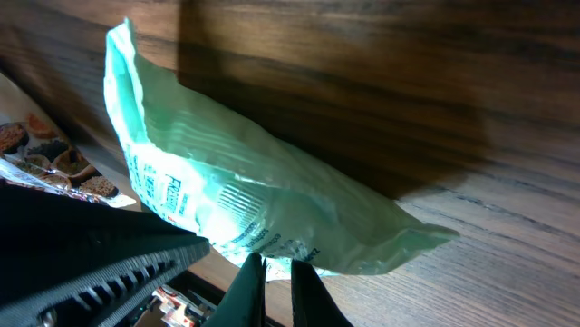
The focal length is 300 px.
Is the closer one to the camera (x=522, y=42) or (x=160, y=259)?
(x=522, y=42)

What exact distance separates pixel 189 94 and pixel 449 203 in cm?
7.1

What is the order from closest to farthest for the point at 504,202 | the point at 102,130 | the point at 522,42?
the point at 522,42 < the point at 504,202 < the point at 102,130

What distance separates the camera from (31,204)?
4.26 inches

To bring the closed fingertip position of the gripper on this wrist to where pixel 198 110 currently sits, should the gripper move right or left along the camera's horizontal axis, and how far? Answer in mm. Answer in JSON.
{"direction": "left", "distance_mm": 22}

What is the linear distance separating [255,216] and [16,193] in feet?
0.328

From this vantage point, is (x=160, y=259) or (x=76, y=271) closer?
(x=76, y=271)

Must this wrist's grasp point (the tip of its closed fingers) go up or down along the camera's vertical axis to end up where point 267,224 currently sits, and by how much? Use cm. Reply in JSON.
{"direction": "up", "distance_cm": 1.9}

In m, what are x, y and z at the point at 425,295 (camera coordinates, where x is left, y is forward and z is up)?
(-0.052, 0.110, -0.050)

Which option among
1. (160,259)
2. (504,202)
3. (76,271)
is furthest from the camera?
(160,259)

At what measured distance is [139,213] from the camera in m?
0.128

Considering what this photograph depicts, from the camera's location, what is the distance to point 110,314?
12.6 centimetres

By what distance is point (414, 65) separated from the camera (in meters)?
0.050

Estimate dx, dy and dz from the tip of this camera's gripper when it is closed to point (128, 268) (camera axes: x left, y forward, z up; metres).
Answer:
(0.063, 0.021, -0.007)

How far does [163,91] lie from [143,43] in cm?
1.9

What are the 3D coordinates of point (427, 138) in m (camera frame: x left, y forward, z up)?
(-0.028, 0.059, 0.005)

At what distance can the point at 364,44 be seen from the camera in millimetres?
51

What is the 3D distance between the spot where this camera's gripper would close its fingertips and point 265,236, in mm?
25

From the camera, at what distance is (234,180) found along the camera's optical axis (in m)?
0.070

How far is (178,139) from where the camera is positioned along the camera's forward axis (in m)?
0.070

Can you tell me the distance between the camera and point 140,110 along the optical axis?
0.070 meters

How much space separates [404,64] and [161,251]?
4.52 inches

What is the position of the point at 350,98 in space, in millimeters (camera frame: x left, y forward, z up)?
(-13, 61, 13)

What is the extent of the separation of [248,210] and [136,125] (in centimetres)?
3.5

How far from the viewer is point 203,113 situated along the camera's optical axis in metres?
0.075

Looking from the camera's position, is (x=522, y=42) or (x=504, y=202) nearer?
(x=522, y=42)

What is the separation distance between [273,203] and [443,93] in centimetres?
4.3
